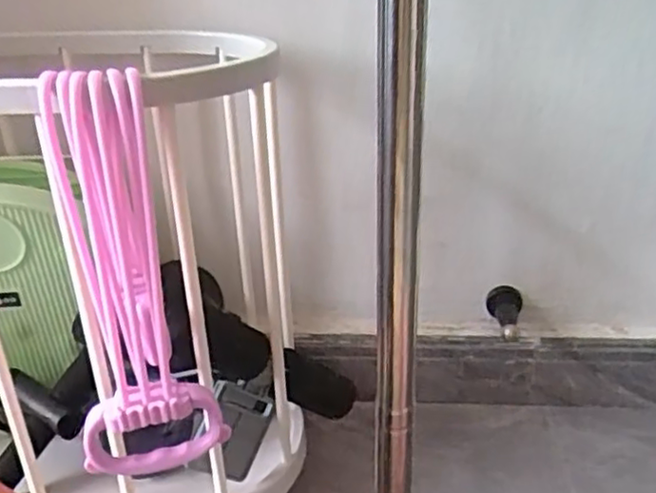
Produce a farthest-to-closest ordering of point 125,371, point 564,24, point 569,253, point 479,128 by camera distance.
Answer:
point 569,253 > point 479,128 > point 564,24 > point 125,371

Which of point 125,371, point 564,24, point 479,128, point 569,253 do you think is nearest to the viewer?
point 125,371

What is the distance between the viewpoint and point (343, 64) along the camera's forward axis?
648mm

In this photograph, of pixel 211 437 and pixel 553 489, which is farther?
pixel 553 489

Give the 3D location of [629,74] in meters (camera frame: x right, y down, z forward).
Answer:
(0.316, -0.180, 0.684)

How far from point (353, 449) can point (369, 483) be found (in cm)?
6.6

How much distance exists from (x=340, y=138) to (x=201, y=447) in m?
0.36

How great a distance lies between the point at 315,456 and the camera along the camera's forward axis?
0.78m

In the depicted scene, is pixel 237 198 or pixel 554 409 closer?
pixel 237 198

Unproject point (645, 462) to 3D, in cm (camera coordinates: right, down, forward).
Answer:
(37.2, 25.2, 75.9)

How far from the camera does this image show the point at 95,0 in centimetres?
80.0

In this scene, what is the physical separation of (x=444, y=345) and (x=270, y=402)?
26.7 centimetres

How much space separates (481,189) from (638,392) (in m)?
0.35

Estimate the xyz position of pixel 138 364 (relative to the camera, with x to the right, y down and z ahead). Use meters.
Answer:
(-0.147, 0.091, 0.520)

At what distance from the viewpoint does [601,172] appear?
2.426 ft

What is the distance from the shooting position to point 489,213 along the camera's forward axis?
0.76m

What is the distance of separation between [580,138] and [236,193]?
1.232ft

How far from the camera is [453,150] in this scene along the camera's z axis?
72.0 centimetres

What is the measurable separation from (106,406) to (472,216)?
1.473ft

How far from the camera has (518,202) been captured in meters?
0.75

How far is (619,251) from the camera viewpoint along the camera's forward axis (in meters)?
0.79

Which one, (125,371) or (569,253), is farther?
(569,253)

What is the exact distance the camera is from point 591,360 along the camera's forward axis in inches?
32.70
